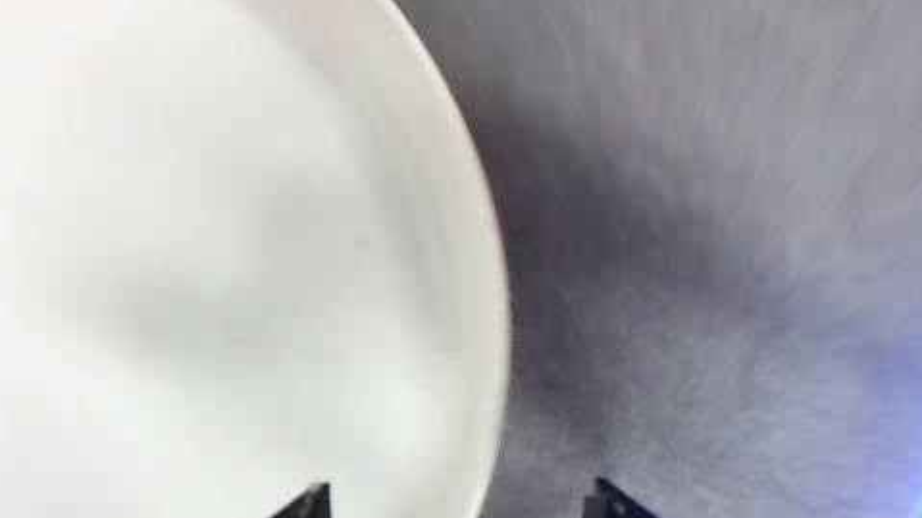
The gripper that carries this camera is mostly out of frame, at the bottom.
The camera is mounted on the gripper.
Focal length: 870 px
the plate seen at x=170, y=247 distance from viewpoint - 19.3 cm
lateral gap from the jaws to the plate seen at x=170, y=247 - 6.4 cm left
